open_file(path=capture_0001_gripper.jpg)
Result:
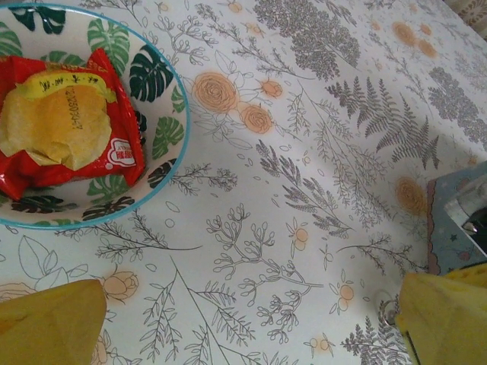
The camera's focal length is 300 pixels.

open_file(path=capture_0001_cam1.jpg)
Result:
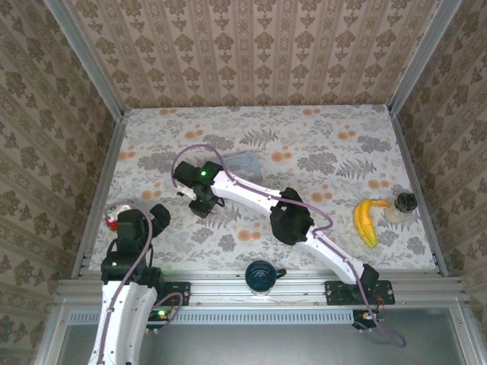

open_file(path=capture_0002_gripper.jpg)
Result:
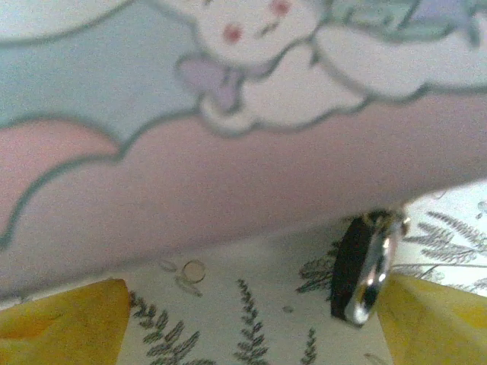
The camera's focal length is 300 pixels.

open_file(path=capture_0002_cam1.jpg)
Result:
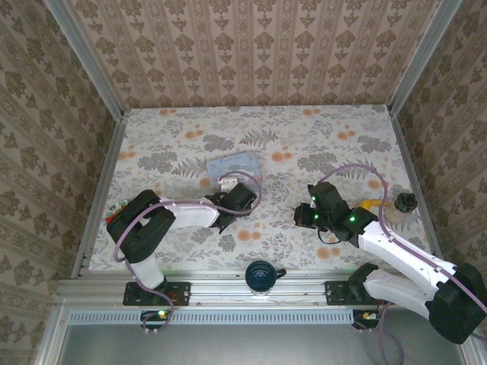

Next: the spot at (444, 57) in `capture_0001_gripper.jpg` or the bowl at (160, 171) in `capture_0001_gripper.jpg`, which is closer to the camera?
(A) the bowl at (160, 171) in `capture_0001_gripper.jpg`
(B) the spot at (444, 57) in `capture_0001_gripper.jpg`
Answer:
(A) the bowl at (160, 171) in `capture_0001_gripper.jpg`
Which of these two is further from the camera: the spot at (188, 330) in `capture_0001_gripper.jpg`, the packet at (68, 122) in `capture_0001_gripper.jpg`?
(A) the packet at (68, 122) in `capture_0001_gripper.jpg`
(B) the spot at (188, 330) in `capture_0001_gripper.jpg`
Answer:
(B) the spot at (188, 330) in `capture_0001_gripper.jpg`
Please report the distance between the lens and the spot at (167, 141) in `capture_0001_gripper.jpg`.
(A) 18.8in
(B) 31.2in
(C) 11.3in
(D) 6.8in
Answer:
(D) 6.8in
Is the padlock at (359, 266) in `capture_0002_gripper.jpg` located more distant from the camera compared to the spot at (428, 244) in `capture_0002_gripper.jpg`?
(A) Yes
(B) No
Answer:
(B) No
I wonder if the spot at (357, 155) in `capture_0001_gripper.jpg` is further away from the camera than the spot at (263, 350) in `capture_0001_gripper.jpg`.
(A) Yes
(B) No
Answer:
(A) Yes
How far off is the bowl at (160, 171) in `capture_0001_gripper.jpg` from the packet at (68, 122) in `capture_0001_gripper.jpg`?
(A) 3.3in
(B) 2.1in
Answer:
(B) 2.1in
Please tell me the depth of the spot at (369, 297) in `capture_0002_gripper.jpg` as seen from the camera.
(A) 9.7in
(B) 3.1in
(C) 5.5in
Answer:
(B) 3.1in
